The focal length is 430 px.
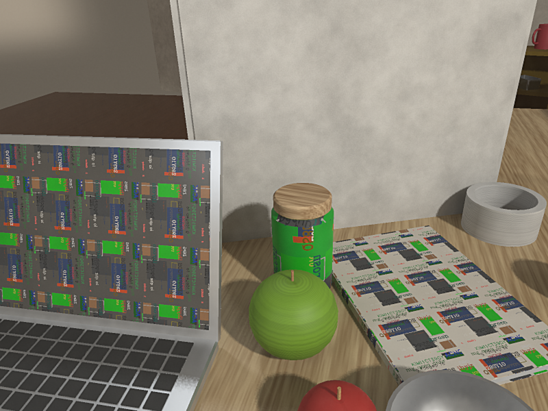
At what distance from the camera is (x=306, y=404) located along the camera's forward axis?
0.300 metres

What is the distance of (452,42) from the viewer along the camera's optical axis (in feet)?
1.679

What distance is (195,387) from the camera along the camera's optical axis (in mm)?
358

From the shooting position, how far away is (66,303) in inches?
16.98

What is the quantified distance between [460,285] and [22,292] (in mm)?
462

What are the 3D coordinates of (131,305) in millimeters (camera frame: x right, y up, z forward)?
(-139, -97, 417)

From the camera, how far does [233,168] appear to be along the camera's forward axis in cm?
53.5

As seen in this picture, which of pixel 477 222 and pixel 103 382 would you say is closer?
pixel 103 382

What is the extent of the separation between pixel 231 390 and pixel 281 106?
0.315 metres

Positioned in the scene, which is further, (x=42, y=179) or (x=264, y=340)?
(x=42, y=179)

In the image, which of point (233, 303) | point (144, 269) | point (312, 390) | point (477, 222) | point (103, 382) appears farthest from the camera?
point (477, 222)

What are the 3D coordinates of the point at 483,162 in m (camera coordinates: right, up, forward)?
(0.291, 0.060, 0.596)

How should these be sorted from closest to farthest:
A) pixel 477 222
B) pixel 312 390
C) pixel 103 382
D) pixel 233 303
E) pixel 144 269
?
pixel 312 390 < pixel 103 382 < pixel 144 269 < pixel 233 303 < pixel 477 222

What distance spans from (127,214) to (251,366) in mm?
182

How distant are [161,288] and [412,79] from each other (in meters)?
0.379

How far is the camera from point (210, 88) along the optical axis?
48.7 centimetres

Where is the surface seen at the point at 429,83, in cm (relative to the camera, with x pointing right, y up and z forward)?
(19.3, 15.1, 53.0)

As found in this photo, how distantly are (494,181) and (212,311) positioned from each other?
454 mm

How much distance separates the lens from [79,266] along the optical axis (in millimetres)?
423

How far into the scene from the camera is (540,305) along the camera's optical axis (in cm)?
44.8

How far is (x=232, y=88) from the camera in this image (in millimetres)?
491

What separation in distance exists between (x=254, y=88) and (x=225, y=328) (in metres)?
0.268

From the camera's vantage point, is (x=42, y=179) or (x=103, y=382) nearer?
(x=103, y=382)
